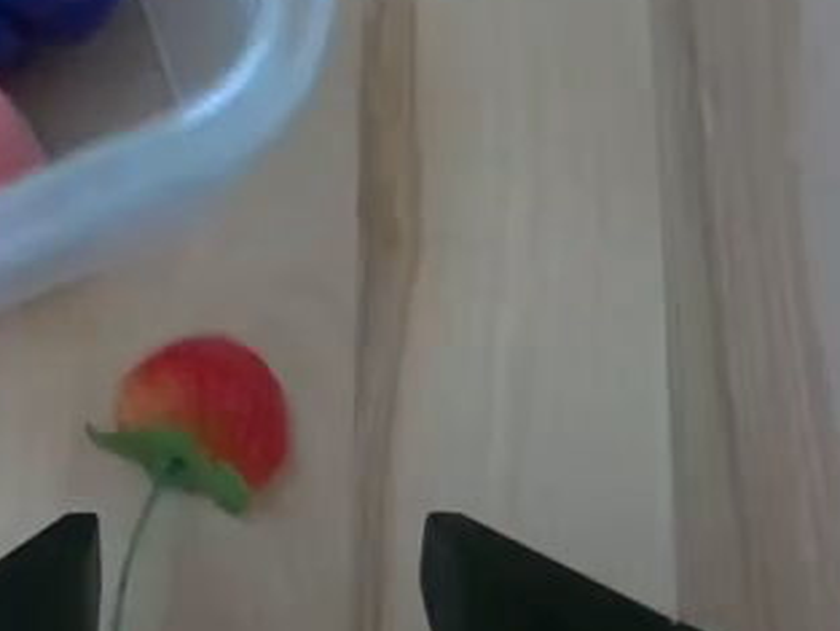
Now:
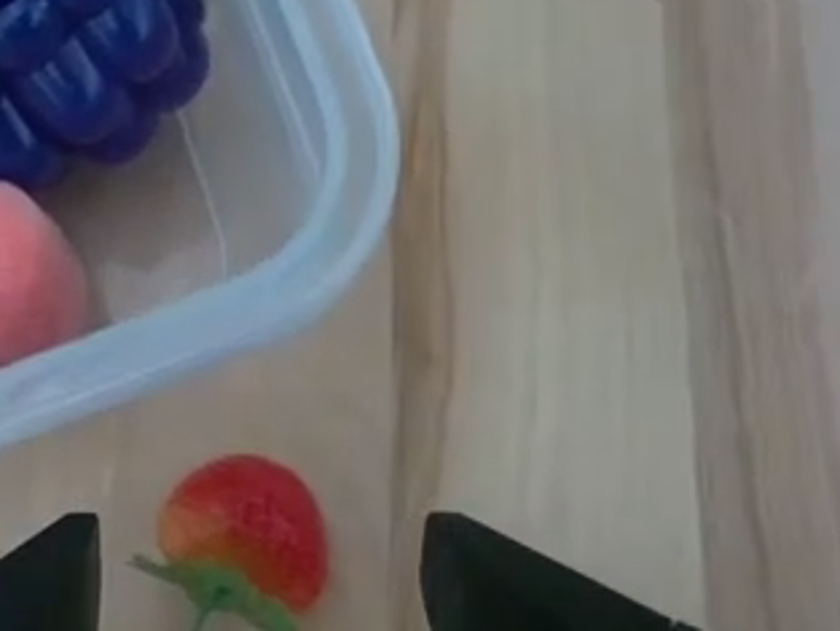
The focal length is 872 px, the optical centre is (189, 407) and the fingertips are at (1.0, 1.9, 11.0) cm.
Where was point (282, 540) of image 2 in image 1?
[240, 414]
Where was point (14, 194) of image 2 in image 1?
out of view
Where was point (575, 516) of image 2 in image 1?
[542, 399]
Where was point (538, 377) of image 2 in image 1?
[506, 256]
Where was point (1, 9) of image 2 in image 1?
out of view
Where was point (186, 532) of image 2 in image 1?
[142, 407]
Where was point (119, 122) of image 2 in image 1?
out of view
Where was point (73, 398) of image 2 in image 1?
[18, 243]
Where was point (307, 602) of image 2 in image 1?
[264, 476]
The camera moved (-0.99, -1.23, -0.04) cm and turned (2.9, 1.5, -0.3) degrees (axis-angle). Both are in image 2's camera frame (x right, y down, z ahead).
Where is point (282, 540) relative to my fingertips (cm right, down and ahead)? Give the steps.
Match in image 1: (240, 414)
Lens distortion: small
Corrected for the turn = (240, 414) rotated by (-2.9, -1.5, 0.3) degrees = (217, 458)
Disparity in y = 458 − 540 = -82 px
Pixels from centre = 458 − 407 = 51 px
Depth = (focal length × move down − pixels from centre × move ahead) / disparity = (872 × (-1.23) − 51 × (-0.04)) / (-82) = (-1072.56 − (-2.04)) / (-82) = -1070.52 / (-82) = 13.1 cm
Right of the camera = (x − centre x) × depth / focal length = (282 − 189) × 13.1 / 872 = 1.4 cm
Down from the camera = (y − centre y) × depth / focal length = (540 − 407) × 13.1 / 872 = 2.0 cm
Offset = (right, down, depth) − fingertips = (1.4, 2.0, 13.1) − (1.0, 1.9, 11.0) = (0.4, 0.1, 2.1) cm
Between the fingers? no
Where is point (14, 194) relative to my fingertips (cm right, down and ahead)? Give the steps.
Match in image 1: out of view, so can't triangulate
Depth by eye ≈ 13.1 cm
Right of the camera = (x − centre x) × depth / focal length = (14 − 189) × 13.1 / 872 = -2.6 cm
Down from the camera = (y − centre y) × depth / focal length = (194 − 407) × 13.1 / 872 = -3.2 cm
Offset = (right, down, depth) − fingertips = (-2.6, -3.2, 13.1) − (1.0, 1.9, 11.0) = (-3.6, -5.1, 2.1) cm
Between the fingers? no
